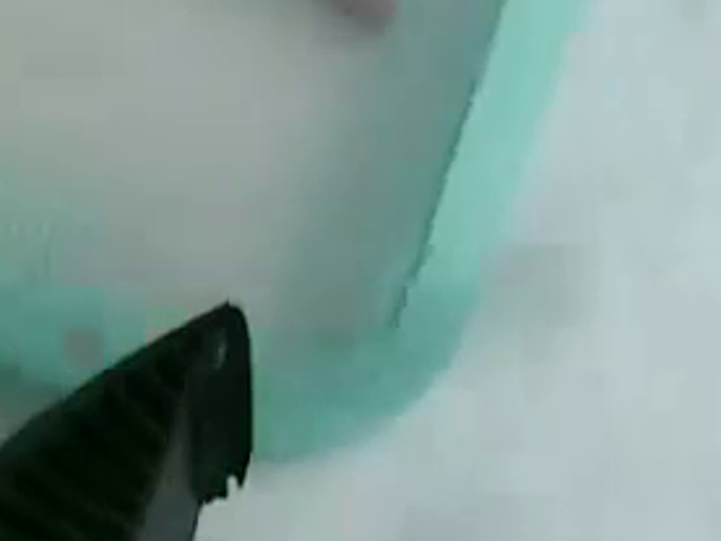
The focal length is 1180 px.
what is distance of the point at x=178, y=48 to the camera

Approximately 16.1 centimetres.

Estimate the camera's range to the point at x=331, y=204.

Approximately 16.6 centimetres.

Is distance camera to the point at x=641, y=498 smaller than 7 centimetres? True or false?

False.

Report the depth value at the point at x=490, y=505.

Approximately 16.9 centimetres.

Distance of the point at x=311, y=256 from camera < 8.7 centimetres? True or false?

False.

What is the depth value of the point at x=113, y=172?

Approximately 15.8 centimetres.

